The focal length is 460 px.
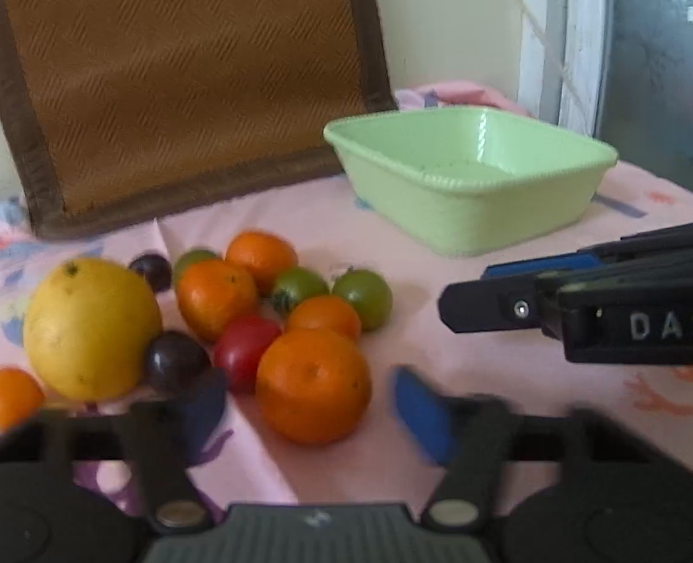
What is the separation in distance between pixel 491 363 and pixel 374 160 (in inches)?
5.37

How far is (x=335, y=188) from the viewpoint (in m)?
0.37

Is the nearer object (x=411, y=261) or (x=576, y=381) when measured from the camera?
(x=576, y=381)

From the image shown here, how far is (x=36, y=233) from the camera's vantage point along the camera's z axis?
1.097ft

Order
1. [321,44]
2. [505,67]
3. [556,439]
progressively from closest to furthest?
[556,439], [321,44], [505,67]

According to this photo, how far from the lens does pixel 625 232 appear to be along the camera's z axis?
29.2 centimetres

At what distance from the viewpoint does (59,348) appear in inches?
6.00

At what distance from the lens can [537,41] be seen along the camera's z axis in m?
0.55

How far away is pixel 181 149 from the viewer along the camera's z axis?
0.40 meters

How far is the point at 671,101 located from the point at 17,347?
26.00 inches

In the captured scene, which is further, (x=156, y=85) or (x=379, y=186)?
(x=156, y=85)

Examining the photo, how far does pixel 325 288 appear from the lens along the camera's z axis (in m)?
0.22

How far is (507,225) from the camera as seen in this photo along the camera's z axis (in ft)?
0.85

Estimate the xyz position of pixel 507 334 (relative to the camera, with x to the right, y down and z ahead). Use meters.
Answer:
(0.078, 0.026, 0.213)

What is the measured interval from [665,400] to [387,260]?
173mm

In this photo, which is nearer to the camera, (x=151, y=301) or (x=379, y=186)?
(x=151, y=301)

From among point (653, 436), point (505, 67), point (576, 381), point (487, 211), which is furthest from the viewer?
point (505, 67)

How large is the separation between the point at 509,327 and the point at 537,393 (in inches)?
2.16

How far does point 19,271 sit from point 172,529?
0.31 metres

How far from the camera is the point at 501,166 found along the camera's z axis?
1.268ft

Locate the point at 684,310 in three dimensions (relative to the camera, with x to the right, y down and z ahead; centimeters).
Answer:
(7.1, 0.7, 7.8)

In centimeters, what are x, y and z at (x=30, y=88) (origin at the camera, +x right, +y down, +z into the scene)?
(-28.2, -17.2, 31.6)

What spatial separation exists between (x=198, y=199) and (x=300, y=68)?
17.4 cm
